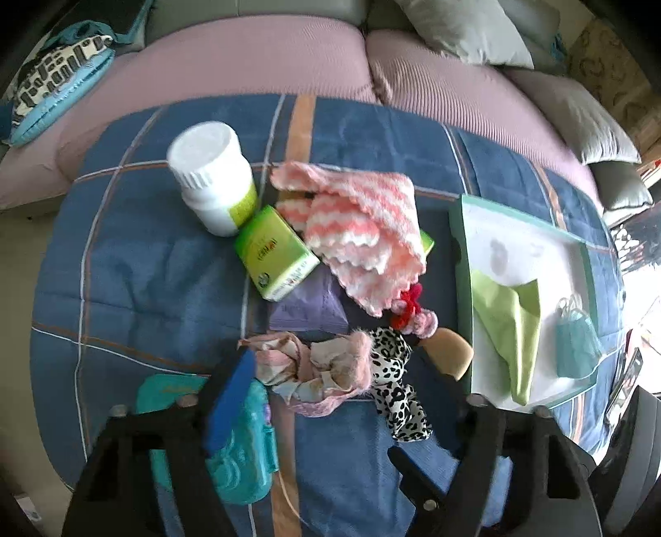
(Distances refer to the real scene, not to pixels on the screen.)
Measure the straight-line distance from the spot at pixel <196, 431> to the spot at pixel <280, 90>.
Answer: The estimated distance from the spot at pixel <280, 90> to the spot at pixel <196, 431> is 16.4in.
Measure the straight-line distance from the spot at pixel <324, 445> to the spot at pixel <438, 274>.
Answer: The estimated distance from the spot at pixel <438, 274> to the spot at pixel <324, 445> is 7.4in.
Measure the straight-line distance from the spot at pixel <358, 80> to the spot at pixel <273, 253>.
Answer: The estimated distance from the spot at pixel <273, 253> to the spot at pixel <358, 80> is 15.2in.
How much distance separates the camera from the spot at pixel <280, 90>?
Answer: From the lens, the spot at pixel <280, 90> is about 11.7in away.
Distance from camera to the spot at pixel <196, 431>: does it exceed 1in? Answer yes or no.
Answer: yes
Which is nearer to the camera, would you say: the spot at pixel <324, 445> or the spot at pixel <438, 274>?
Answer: Comparing how far the spot at pixel <324, 445> and the spot at pixel <438, 274> are from the camera, the nearer is the spot at pixel <324, 445>.
